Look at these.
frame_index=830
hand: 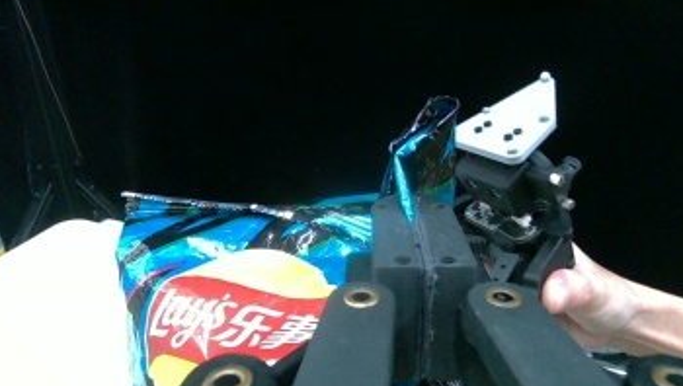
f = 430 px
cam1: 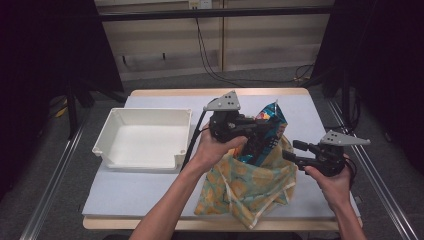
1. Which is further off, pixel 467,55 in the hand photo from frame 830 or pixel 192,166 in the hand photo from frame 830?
pixel 192,166 in the hand photo from frame 830
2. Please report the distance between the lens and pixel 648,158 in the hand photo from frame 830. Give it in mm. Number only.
1010
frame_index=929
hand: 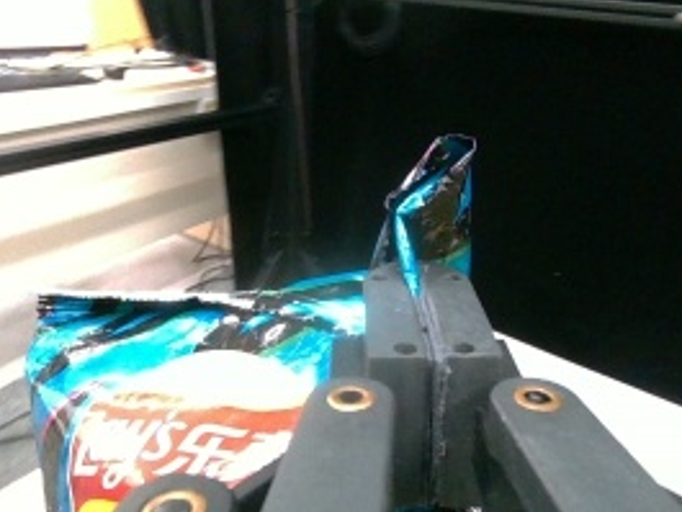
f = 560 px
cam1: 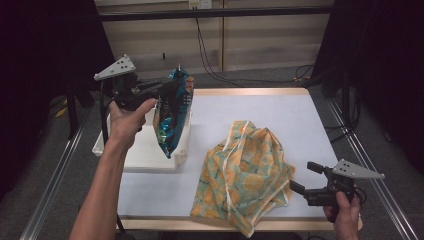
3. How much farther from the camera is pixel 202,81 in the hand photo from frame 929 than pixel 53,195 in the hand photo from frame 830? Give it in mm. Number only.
431
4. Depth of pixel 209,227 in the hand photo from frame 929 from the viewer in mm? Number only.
2204
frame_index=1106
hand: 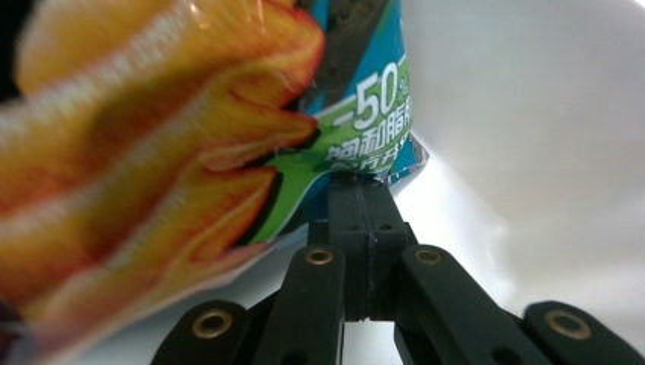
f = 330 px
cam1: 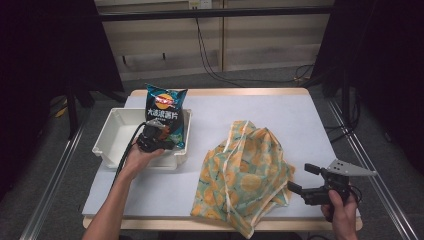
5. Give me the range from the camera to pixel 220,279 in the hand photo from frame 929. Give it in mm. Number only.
2109
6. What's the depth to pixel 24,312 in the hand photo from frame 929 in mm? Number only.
1618
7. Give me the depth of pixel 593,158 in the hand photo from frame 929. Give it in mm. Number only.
1237
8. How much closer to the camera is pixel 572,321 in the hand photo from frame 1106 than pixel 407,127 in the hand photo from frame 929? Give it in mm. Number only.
1457
